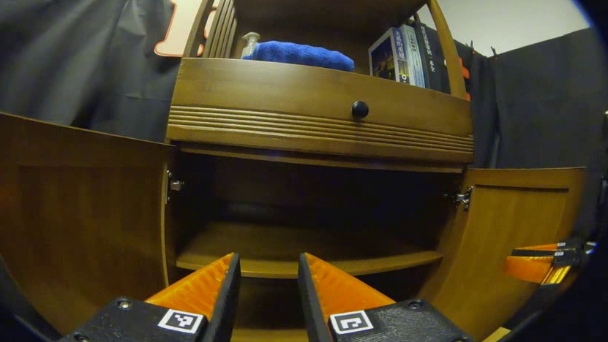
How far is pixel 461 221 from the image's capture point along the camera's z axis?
0.370 metres

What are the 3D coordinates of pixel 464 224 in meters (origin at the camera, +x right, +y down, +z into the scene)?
(0.308, 0.124, 0.361)

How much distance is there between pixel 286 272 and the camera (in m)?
0.347

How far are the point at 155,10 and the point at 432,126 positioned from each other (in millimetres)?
949

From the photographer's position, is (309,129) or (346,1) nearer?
(309,129)

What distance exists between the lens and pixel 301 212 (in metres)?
0.690

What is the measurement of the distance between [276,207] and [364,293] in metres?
0.601

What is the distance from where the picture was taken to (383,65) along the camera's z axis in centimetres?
55.9

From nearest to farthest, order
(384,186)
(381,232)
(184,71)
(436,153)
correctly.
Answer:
(184,71), (436,153), (381,232), (384,186)

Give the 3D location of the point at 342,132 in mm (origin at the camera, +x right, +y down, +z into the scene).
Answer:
(55, -59, 318)

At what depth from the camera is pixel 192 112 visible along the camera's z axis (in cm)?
28.1

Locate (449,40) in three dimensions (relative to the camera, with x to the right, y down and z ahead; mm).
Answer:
(357, -323, 385)

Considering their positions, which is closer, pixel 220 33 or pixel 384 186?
pixel 220 33

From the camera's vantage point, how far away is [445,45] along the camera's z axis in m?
0.396

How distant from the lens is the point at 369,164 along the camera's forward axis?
0.341 meters

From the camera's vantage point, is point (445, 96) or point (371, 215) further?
point (371, 215)

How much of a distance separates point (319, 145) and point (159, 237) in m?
0.269

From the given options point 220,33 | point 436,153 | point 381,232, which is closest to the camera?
point 436,153

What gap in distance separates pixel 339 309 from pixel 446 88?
55.8 centimetres

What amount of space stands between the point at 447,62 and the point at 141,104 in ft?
2.777

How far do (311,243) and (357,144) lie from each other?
293mm

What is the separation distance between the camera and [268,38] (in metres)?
0.641

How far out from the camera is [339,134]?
317 millimetres
